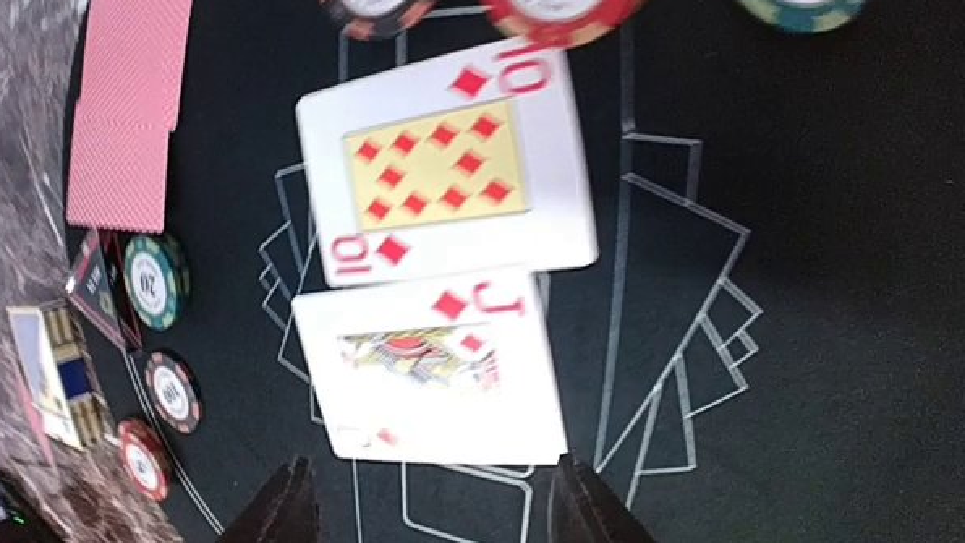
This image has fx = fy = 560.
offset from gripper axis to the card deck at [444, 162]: Right by 3 mm / up by 31 mm
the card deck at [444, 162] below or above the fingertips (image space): Above
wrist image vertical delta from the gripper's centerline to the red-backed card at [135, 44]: Up by 60 mm
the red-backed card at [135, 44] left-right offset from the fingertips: Left by 133 mm
